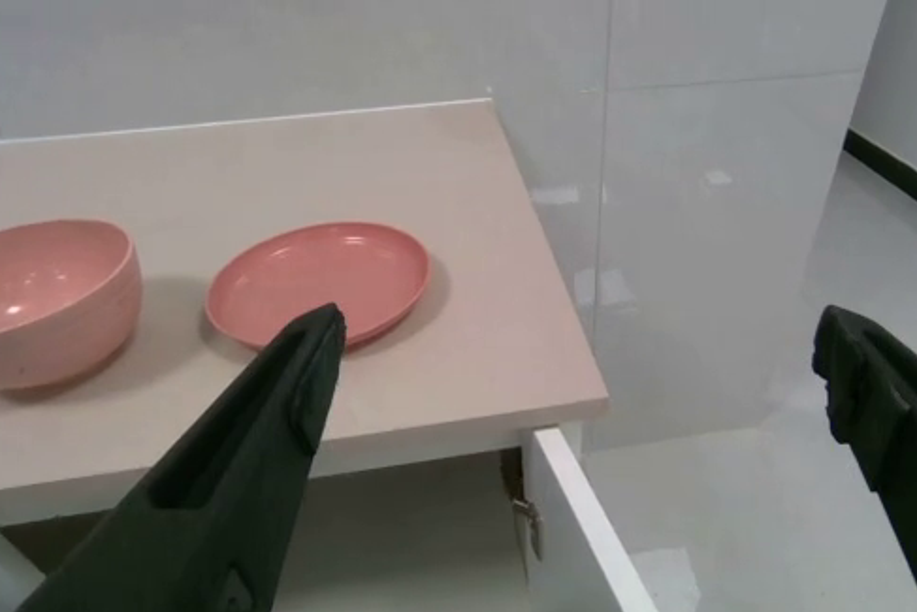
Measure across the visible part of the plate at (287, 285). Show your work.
Real size: about 16.6 cm
Edge pixels: (211, 287), (425, 282)
Apparent size = sqrt((425 - 211)^2 + (287 - 282)^2) = 214 px
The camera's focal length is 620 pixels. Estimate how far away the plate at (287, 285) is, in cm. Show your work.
Depth = focal length * real size / apparent size = 620 * 16.6 / 214 = 48.1 cm
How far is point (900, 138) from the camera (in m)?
1.977
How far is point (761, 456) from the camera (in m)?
1.275
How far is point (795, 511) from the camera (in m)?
1.172
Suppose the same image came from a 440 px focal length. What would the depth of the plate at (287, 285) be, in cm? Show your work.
Depth = focal length * real size / apparent size = 440 * 16.6 / 214 = 34.1 cm
